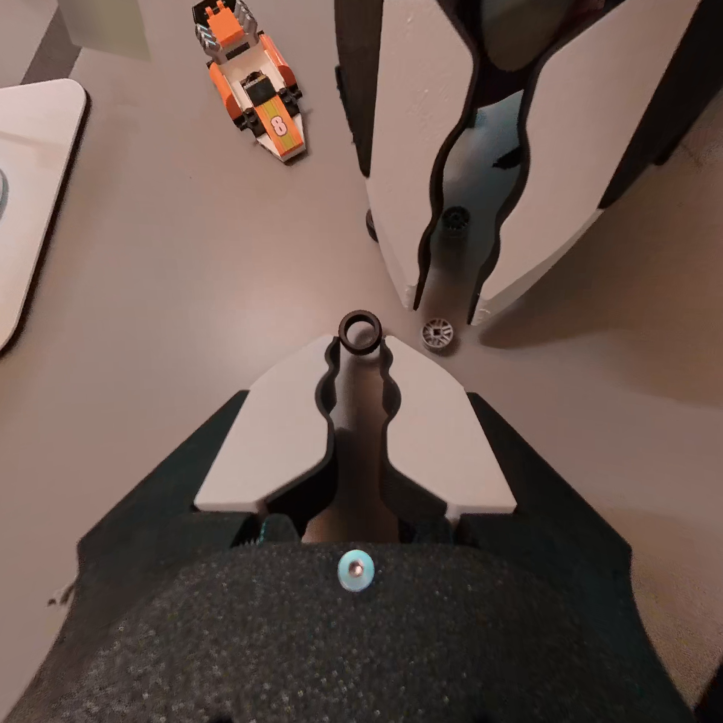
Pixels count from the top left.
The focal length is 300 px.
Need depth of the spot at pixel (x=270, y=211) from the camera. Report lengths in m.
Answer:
Close to 0.184 m.
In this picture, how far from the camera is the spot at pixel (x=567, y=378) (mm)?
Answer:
It's about 138 mm away.
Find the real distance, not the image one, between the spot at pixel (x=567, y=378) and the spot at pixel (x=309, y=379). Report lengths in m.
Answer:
My estimate is 0.117 m.
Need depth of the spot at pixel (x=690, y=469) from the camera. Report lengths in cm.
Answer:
About 12.3 cm from the camera.
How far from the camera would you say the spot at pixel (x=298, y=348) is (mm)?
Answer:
Estimated at 162 mm.
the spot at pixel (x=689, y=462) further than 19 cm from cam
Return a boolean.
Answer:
False
